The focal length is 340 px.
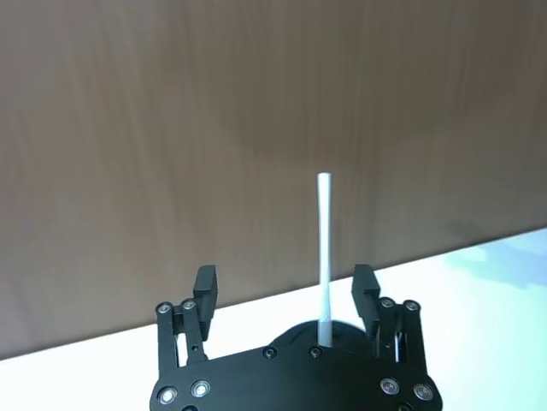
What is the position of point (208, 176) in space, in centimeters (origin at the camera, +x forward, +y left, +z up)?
(33.5, 6.3, 3.0)

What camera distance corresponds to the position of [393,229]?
1.442 feet

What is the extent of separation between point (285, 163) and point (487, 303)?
0.929 ft

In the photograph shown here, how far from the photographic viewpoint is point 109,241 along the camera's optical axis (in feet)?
1.087

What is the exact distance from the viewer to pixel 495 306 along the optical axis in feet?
1.246

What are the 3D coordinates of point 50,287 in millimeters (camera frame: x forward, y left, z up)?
(332, 221, -80)

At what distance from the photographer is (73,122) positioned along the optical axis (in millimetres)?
281

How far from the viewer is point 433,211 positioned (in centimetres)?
45.0

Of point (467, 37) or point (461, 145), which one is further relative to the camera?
point (461, 145)

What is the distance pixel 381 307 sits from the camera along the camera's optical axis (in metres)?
0.158

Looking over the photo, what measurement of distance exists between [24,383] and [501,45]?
61.3 cm

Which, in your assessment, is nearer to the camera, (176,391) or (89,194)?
(176,391)

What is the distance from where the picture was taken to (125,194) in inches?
12.51

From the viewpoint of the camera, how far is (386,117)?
0.371 meters

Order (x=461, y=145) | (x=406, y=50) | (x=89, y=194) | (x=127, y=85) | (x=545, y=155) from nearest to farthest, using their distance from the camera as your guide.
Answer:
(x=127, y=85), (x=89, y=194), (x=406, y=50), (x=461, y=145), (x=545, y=155)

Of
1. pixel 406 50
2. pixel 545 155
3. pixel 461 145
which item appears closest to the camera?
pixel 406 50

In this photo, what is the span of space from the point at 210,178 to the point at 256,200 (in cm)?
5.6

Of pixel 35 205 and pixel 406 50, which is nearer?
pixel 35 205

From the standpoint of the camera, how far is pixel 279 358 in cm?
10.8

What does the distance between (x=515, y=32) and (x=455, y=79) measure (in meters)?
0.088

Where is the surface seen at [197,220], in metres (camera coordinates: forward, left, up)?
(0.350, 0.078, -0.014)

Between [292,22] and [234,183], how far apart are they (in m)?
0.160

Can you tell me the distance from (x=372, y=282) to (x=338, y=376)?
0.069m
